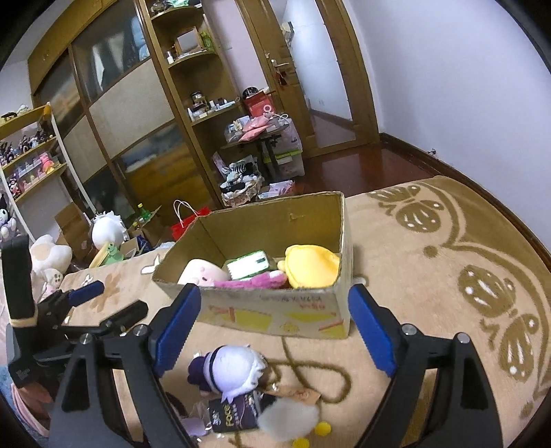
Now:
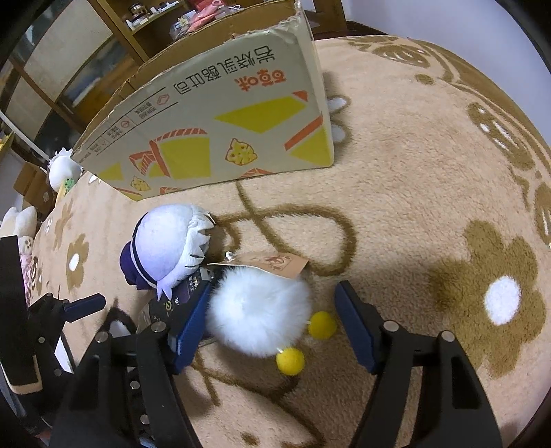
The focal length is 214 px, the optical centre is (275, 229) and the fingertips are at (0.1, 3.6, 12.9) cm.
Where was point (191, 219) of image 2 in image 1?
[253, 361]
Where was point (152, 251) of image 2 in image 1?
[225, 376]
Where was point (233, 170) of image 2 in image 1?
[282, 332]
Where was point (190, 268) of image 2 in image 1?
[248, 390]
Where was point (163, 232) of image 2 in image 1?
[235, 367]
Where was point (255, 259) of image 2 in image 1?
[291, 393]
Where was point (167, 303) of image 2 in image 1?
[226, 405]
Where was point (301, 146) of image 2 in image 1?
[328, 330]
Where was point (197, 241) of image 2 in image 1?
[256, 375]
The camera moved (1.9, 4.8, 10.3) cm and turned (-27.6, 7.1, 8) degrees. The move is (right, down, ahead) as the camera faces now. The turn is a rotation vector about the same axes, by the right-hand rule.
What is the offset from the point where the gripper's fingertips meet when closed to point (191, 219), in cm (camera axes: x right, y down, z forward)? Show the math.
In image 1: (253, 361)
Lens distortion: too large to triangulate
Estimated depth ~ 13.8 cm
Right of the camera ~ -5.7 cm
Down from the camera ~ -0.7 cm
Offset = (right, down, depth) - fingertips = (-5.7, -0.7, 13.8) - (0.1, 3.6, 12.9) = (-5.8, -4.3, 0.9) cm
Would the fingertips close on that exact spot? no
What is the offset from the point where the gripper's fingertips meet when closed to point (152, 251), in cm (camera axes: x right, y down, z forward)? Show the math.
In image 1: (225, 376)
Lens distortion: too large to triangulate
Estimated depth ~ 12.3 cm
Right of the camera ~ -8.1 cm
Down from the camera ~ 1.5 cm
Offset = (right, down, depth) - fingertips = (-8.1, 1.5, 12.3) - (0.1, 3.6, 12.9) = (-8.2, -2.1, -0.6) cm
Would the fingertips close on that exact spot? no
